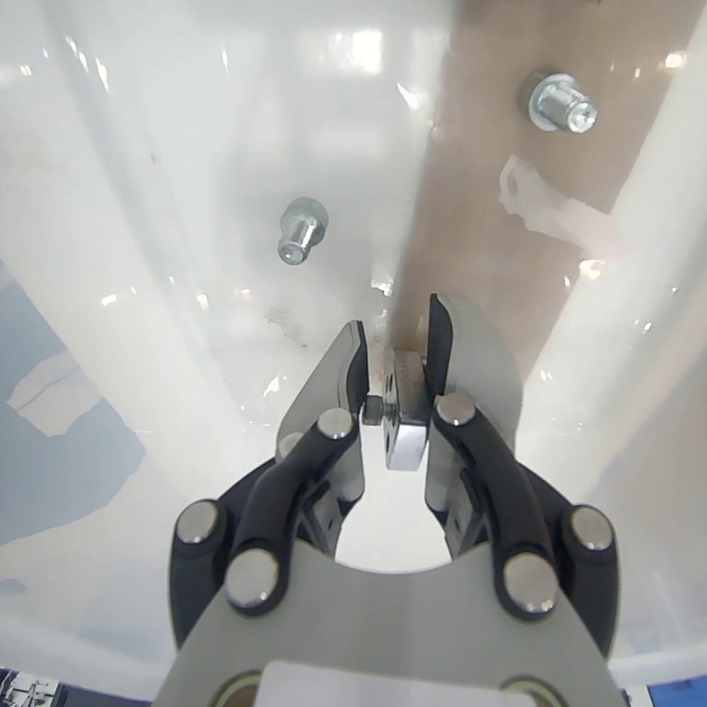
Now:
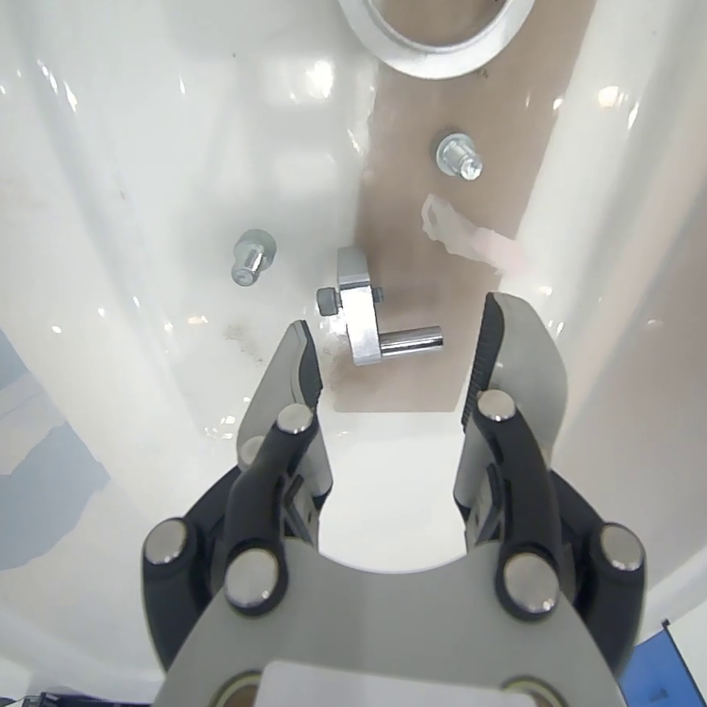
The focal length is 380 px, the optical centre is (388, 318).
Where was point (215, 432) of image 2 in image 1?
[256, 420]
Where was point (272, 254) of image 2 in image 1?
[324, 227]
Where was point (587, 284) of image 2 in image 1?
[688, 269]
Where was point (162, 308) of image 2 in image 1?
[199, 286]
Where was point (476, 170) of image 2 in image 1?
[588, 120]
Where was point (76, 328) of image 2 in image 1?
[108, 306]
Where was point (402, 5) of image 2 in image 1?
out of view
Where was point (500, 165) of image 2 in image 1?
[603, 120]
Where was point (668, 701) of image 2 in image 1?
[691, 692]
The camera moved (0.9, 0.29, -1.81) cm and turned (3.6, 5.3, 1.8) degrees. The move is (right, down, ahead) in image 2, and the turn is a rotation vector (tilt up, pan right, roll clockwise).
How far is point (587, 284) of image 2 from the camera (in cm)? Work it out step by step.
Same point in image 1: (688, 269)
Lens distortion: small
With the camera's turn undone = (688, 269) rotated by (-3.6, -5.3, -1.8) degrees = (632, 287)
Shift in x = 632 - 587 = 45 px
Pixels from centre = 632 - 388 = 244 px
Depth = (focal length * move right - pixels from centre * move ahead) / shift = (380 * 0.9 - 244 * (-1.81)) / 45 = (342 - (-441.64)) / 45 = 783.64 / 45 = 17.4 cm
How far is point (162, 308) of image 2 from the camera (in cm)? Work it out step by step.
Same point in image 1: (199, 286)
Lens distortion: too large to triangulate
Estimated depth ≈ 13.9 cm
